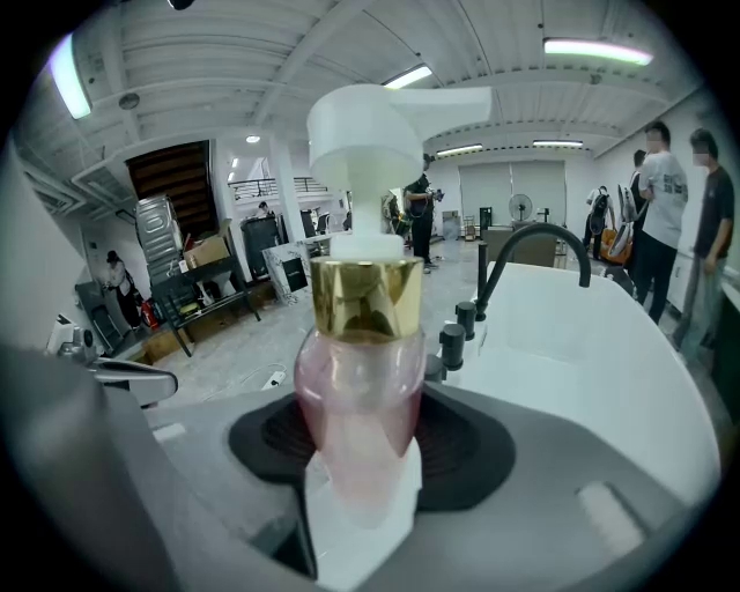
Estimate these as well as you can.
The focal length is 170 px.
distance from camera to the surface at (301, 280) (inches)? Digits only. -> 93.3
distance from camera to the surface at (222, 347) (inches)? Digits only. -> 62.3
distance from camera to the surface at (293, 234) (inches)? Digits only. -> 100.3
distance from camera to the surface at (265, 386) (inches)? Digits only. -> 39.6
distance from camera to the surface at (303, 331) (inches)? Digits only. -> 65.1
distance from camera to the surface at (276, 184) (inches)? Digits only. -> 91.7
